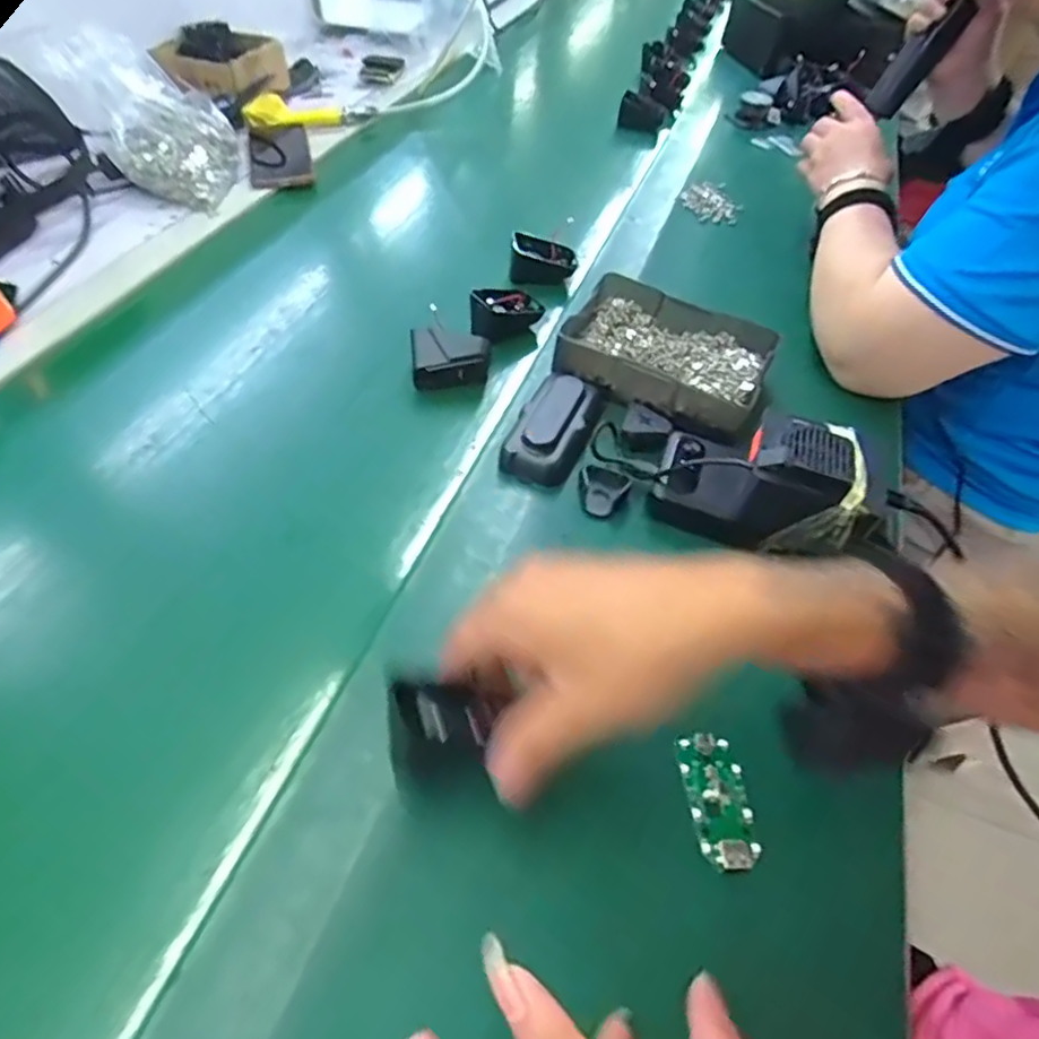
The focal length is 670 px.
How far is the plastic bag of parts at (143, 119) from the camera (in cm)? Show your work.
Endpoints: (44, 46), (237, 183)
Physical span ≈ 27.4 cm
Span in the image = sqrt((237 - 44)^2 + (183 - 46)^2) = 237 px
Distance from the camera = focal length * physical span / span in the image = 670 * 27.4 / 237 = 77.5 cm
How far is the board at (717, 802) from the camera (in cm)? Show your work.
Endpoints: (700, 732), (737, 873)
Physical span ≈ 7.6 cm
Span in the image = sqrt((737 - 700)^2 + (873 - 732)^2) = 146 px
Distance from the camera = focal length * physical span / span in the image = 670 * 7.6 / 146 = 34.9 cm
